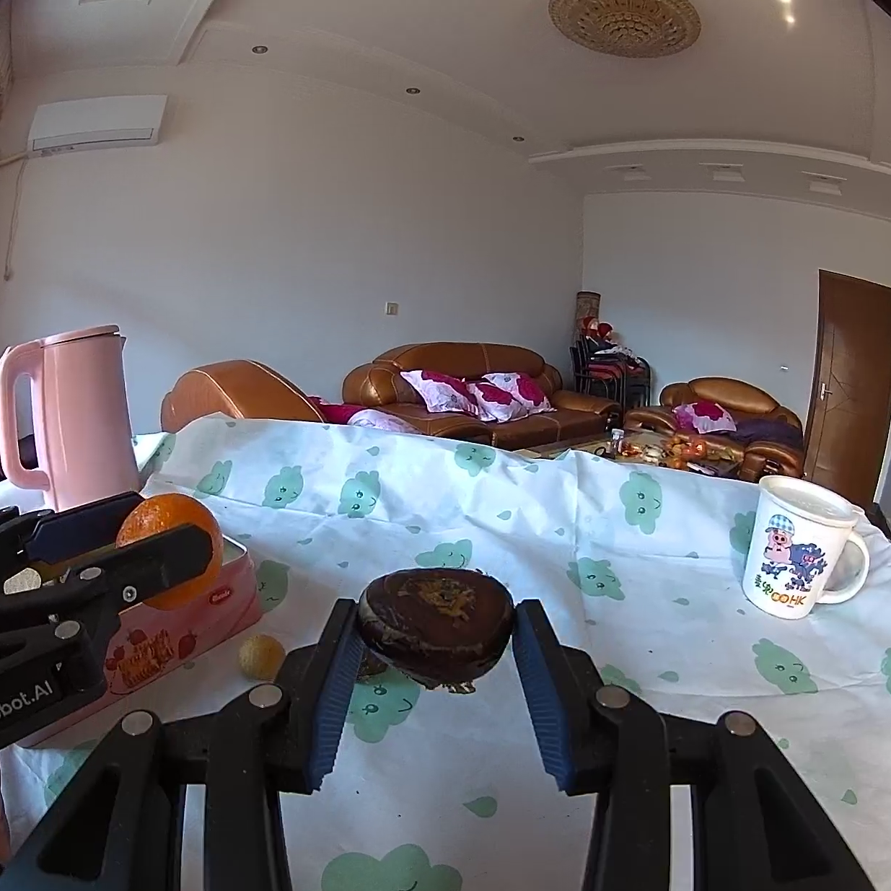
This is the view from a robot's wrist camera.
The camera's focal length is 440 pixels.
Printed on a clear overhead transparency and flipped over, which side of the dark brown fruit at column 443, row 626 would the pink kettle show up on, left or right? Right.
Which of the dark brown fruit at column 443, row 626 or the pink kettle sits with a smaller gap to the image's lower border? The dark brown fruit.
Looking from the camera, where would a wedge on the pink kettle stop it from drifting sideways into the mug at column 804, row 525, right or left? Right.
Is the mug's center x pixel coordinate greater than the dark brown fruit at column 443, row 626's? Yes.
